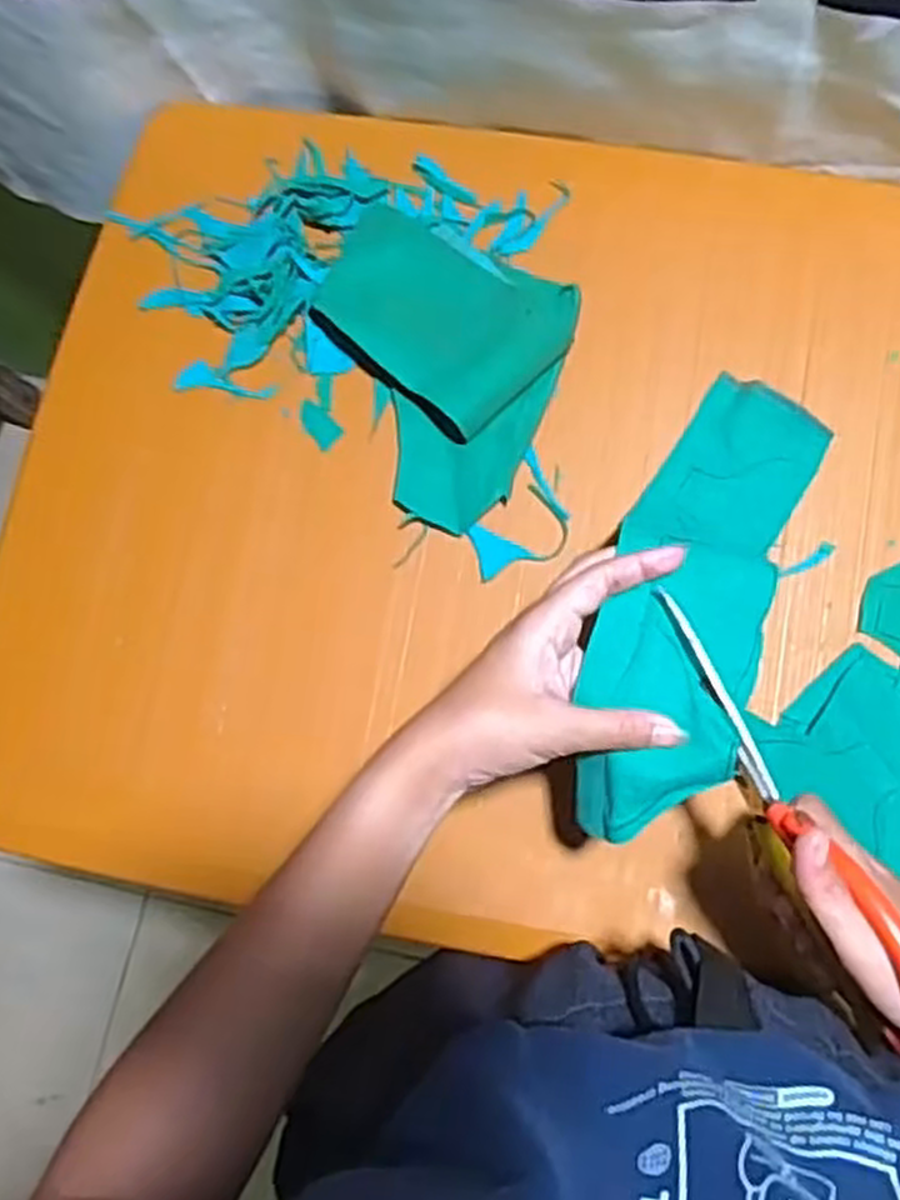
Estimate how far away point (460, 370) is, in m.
0.549
